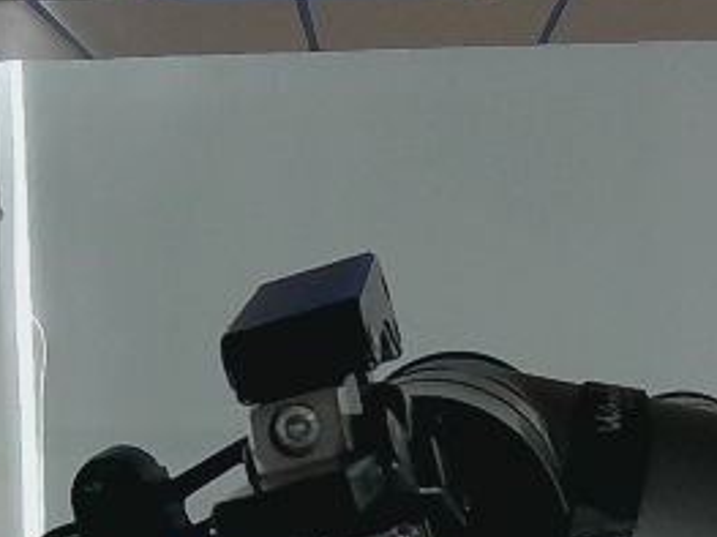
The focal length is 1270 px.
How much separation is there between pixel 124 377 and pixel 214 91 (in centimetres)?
55.7

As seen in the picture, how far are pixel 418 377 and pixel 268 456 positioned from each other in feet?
0.304

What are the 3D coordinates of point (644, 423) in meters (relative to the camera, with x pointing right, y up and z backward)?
(0.096, -0.052, -0.425)

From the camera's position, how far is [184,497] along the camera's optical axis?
0.339 metres

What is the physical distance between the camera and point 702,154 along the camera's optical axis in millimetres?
2319

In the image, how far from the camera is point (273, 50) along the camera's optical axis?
1.352 meters

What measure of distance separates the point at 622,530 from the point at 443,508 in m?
0.144

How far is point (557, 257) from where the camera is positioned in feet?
7.643

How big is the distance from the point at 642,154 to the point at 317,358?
2136mm

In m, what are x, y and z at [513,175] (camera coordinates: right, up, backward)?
(0.282, 0.166, -2.337)

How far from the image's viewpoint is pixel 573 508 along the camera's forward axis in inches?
16.23

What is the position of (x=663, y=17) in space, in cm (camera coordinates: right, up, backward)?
(29.9, 24.4, -127.9)

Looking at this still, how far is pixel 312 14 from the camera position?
47.96 inches

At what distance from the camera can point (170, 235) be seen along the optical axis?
237.4 cm

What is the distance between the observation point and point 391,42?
4.352 feet

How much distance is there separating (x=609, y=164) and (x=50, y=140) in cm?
103.0

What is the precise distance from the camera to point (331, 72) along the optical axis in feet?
7.746

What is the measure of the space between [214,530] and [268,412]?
0.076m
